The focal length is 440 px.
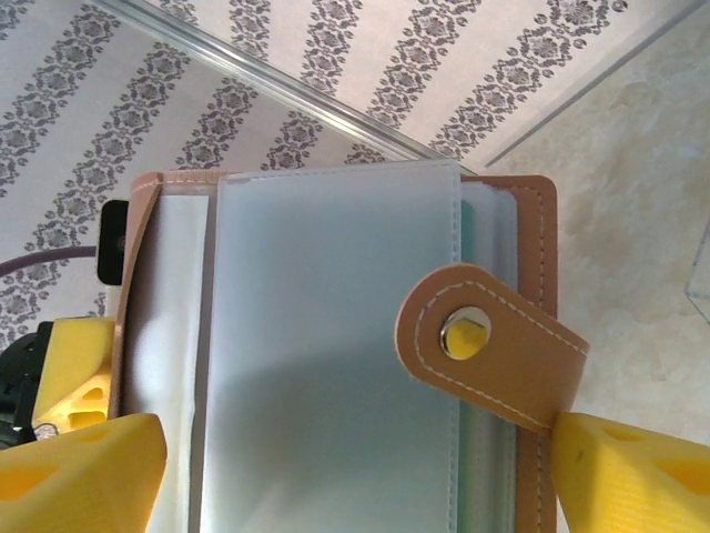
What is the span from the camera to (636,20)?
461mm

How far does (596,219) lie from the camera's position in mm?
405

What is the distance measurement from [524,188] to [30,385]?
19.9cm

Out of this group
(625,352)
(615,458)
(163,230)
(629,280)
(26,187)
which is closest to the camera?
(615,458)

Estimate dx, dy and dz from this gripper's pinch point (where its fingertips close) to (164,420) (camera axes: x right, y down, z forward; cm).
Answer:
(-4.6, 0.1, 1.1)

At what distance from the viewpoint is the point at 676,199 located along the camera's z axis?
0.321 metres

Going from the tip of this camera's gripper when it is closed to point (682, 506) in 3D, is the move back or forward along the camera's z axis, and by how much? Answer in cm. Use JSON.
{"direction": "back", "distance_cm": 3.5}

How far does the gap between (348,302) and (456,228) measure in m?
0.026

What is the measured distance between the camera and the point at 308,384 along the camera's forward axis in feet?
0.285

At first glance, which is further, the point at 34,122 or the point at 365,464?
the point at 34,122

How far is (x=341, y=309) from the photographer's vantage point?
8.7 centimetres

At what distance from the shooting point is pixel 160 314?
0.108 metres

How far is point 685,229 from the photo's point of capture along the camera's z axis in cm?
30.2

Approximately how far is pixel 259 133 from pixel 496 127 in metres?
0.422

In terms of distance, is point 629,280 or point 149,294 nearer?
point 149,294

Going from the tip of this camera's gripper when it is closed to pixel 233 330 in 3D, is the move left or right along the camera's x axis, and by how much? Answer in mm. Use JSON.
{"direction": "left", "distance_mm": 26}

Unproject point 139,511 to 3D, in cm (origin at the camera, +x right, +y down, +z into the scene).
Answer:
(-4.2, 4.7, 8.4)

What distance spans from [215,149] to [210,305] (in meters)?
0.758

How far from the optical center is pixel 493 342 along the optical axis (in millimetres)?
82

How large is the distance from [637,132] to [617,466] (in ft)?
1.410

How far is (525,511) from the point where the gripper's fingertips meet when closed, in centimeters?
4.3

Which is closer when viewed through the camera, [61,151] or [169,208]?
[169,208]

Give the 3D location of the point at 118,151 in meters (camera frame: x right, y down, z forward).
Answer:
(-0.413, -0.208, 0.754)

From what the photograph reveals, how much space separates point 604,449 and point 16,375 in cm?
28.0

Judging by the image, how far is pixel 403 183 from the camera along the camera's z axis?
0.088m

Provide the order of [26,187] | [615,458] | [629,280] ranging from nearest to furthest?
[615,458], [629,280], [26,187]

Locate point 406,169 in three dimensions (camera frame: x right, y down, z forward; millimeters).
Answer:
(10, -21, 89)
